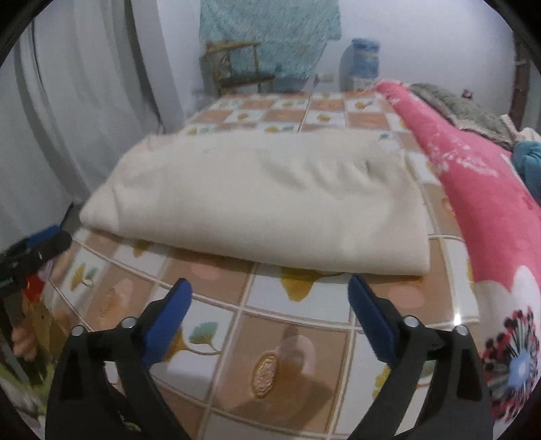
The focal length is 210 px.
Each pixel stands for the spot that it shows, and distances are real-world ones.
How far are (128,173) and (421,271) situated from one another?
0.434m

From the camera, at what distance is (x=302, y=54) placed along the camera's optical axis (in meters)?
1.413

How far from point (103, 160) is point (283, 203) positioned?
1.554 m

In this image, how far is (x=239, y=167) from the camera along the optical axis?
22.5 cm

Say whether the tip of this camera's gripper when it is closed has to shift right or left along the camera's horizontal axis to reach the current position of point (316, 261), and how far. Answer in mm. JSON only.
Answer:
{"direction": "right", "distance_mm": 39}

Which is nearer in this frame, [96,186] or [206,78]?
[96,186]

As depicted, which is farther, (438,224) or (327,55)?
(327,55)

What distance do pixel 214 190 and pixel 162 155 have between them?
210mm

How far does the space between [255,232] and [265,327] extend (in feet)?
0.267

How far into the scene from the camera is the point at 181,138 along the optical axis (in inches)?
13.24

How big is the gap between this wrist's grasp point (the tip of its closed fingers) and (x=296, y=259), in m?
0.049

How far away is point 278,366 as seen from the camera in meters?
0.136

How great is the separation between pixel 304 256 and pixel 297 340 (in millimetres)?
70

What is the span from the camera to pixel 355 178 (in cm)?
22.5

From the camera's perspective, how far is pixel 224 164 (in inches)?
8.83

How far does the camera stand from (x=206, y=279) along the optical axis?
19.6 cm

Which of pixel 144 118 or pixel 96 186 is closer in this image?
pixel 96 186

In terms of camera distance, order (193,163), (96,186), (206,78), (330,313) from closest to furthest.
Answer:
(330,313) < (193,163) < (96,186) < (206,78)

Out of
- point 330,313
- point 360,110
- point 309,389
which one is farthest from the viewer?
point 360,110

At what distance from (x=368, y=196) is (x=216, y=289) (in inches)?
7.45

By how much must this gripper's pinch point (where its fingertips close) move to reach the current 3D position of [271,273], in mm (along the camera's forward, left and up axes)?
(65, -2, -10)

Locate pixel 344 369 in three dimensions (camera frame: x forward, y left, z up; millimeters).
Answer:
(124, -59, -112)

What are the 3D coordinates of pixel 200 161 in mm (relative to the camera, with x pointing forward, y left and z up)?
(228, 79, 74)

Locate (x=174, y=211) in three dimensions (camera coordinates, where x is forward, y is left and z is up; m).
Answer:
(0.194, 0.093, 0.013)

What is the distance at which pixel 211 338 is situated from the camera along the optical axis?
15.6cm

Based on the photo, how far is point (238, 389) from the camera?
0.125m

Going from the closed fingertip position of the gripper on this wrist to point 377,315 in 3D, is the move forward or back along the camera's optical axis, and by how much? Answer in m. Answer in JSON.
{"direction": "back", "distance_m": 0.054}
